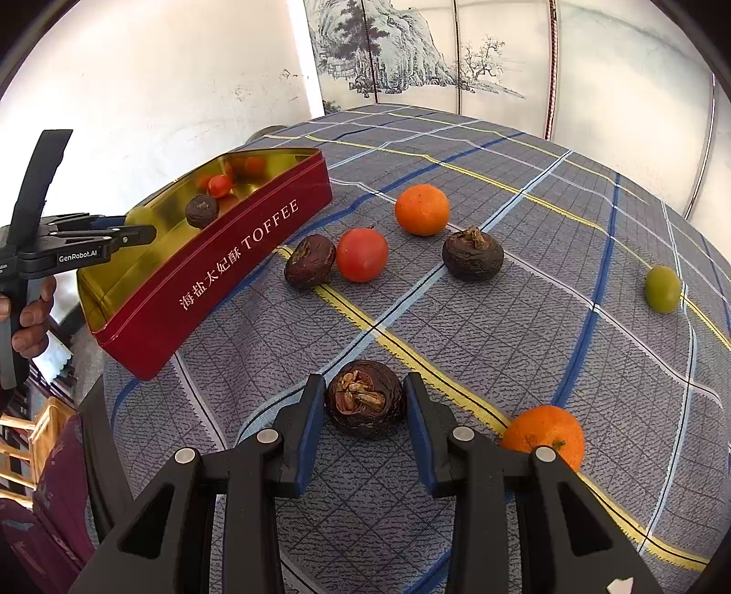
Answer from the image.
<question>When you look at this photo, can you tell me which of the two, the spot at (x=364, y=380) or the spot at (x=484, y=184), is positioned farther away from the camera that took it?</question>
<answer>the spot at (x=484, y=184)</answer>
<question>Tell me the distance between the spot at (x=177, y=148) and the red fruit @ (x=362, y=255).</question>
<answer>approximately 168.1 cm</answer>
